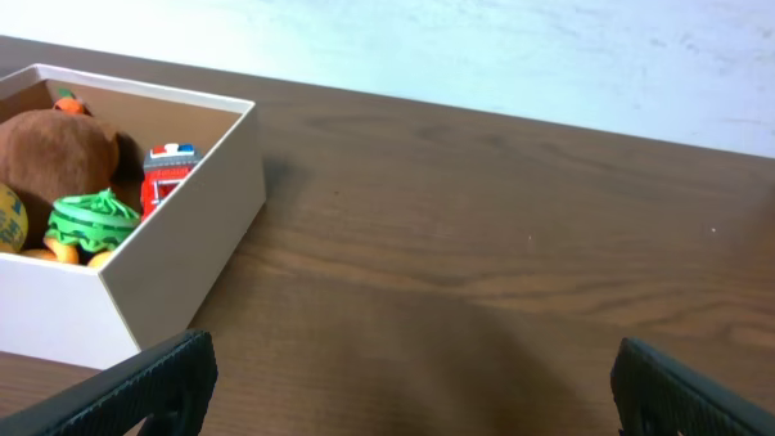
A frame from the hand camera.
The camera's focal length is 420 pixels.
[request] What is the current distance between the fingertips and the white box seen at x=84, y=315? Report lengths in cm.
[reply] Looks like 20.7 cm.
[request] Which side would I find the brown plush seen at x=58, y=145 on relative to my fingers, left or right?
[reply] Left, I think.
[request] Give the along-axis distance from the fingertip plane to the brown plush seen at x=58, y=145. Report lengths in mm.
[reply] Estimated 204 mm.
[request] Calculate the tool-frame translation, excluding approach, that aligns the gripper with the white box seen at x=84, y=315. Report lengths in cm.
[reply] Move the gripper 16.9 cm to the left and 6.5 cm down.
